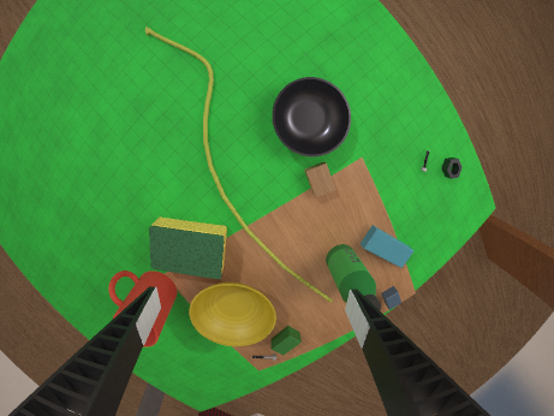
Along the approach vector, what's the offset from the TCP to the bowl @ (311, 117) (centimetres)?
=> 24.1 centimetres
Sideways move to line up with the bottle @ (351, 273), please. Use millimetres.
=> right 125 millimetres
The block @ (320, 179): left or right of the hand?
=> right
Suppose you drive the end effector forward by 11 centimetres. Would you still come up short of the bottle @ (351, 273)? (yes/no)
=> yes
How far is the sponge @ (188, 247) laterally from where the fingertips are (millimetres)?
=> left 93 millimetres
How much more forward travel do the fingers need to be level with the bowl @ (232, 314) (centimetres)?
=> 23.8 centimetres
